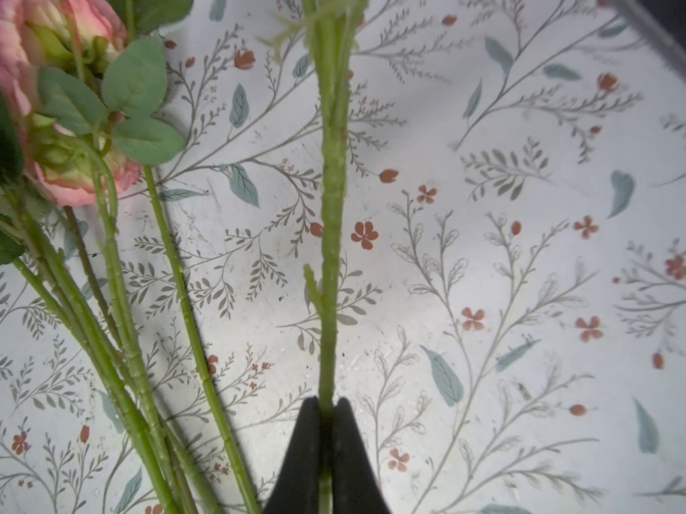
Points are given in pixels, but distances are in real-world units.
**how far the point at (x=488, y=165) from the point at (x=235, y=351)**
Roughly 19.4 cm

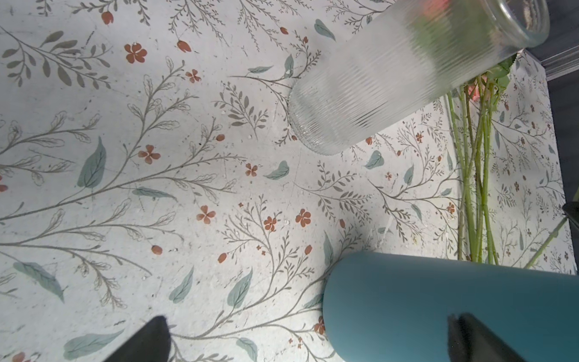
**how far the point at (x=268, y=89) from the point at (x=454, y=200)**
Roughly 30.5 cm

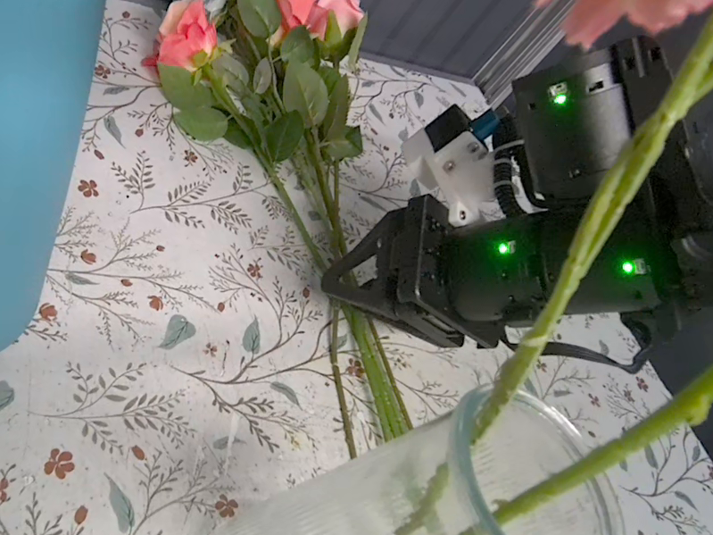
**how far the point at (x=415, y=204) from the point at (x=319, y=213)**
Roughly 18.1 cm

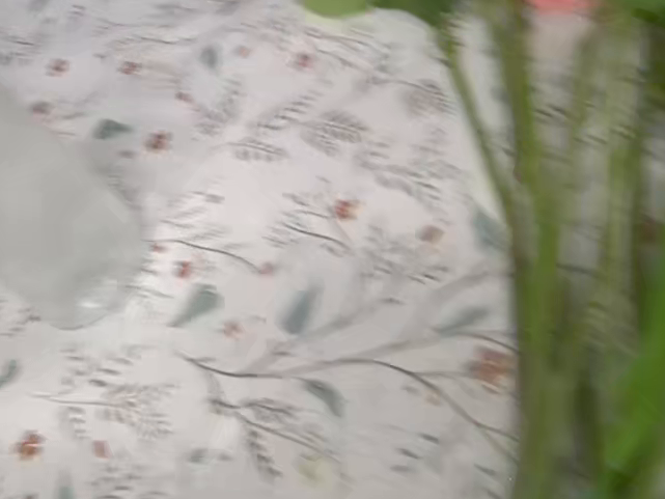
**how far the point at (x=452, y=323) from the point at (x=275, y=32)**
Roughly 22.8 cm

